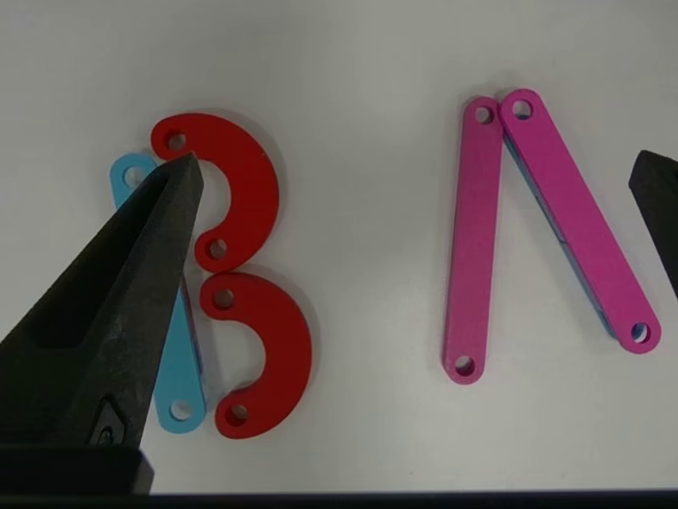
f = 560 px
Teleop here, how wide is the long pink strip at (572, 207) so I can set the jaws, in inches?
Approximately 0.8 in.

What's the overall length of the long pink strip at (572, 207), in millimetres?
It measures roughly 130 mm.

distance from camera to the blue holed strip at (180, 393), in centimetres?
I'd estimate 23.4 cm.

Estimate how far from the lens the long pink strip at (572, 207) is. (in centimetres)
That's 24.9 cm.

